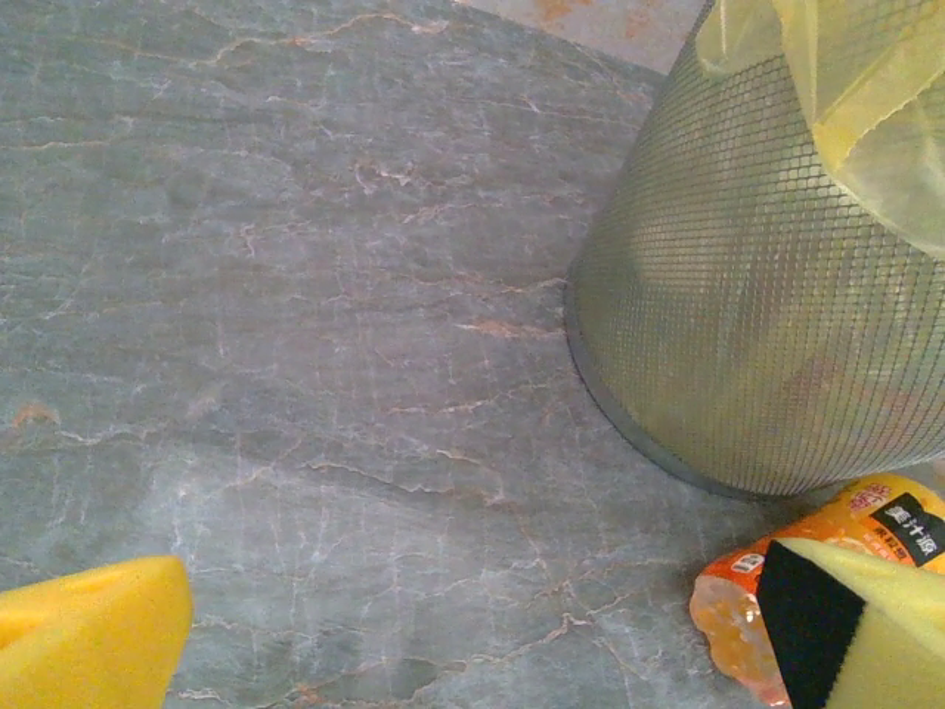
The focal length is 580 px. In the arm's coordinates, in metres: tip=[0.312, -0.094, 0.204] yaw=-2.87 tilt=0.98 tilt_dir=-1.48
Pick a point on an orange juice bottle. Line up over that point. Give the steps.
Orange juice bottle: pixel (883, 516)
Going straight down, the gripper lands at: (365, 638)
Error right in the picture ~ 0.239 m
Error up in the picture ~ 0.053 m
Picture right, in the arm's axes = (cos(yaw), sin(yaw)) = (cos(-2.87), sin(-2.87)) = (-0.963, -0.268)
Picture up, in the arm's axes = (-sin(yaw), cos(yaw)) = (0.268, -0.963)
Move = error right * picture right + error up * picture up = 0.239 * (-0.963, -0.268) + 0.053 * (0.268, -0.963) = (-0.216, -0.115) m
New position = tip + move = (0.312, -0.094) + (-0.216, -0.115) = (0.096, -0.209) m
Length of the move = sqrt((-0.216)**2 + (-0.115)**2) = 0.245 m
Already lined up (within 0.02 m)? 0.245 >= 0.02, so no
